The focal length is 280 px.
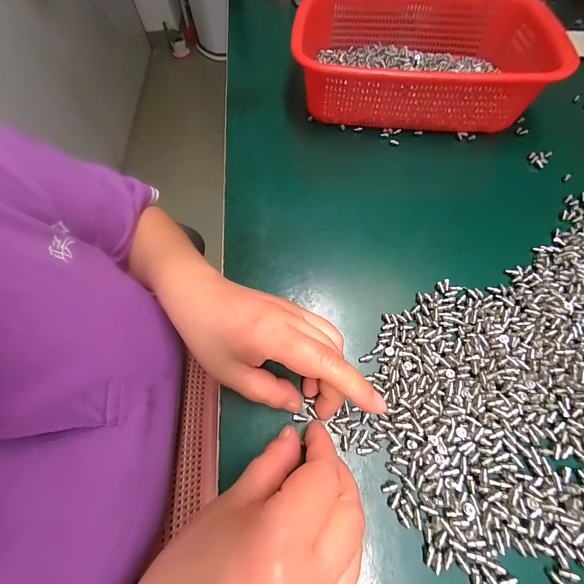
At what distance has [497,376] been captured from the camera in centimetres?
20.5

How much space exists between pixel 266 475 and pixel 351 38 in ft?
1.824

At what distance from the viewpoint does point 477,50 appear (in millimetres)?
386

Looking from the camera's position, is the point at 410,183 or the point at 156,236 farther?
the point at 410,183

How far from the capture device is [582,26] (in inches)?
16.87

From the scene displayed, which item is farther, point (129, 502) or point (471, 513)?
point (129, 502)

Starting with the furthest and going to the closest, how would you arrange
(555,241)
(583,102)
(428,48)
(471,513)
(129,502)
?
(428,48) → (583,102) → (555,241) → (129,502) → (471,513)

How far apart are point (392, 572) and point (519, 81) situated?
0.406 meters

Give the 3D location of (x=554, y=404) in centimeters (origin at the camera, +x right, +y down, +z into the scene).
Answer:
(18.3, 7.8, 20.1)

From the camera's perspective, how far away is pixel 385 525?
17.9cm

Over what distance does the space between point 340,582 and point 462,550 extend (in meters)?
0.084

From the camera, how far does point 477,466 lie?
18.7cm

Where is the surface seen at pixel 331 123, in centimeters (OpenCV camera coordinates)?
(4.9, -21.2, 34.1)

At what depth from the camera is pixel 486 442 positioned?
0.192m

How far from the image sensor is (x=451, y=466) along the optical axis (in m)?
0.186

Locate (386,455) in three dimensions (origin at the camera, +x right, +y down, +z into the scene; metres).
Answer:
(0.063, 0.109, 0.194)

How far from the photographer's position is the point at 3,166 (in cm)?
16.8

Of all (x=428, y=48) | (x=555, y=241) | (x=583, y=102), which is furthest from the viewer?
(x=428, y=48)

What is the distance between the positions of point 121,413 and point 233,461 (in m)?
0.083

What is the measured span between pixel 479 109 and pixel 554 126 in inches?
4.97

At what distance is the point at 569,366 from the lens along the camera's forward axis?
20.5 centimetres

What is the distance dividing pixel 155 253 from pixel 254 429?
0.167 metres
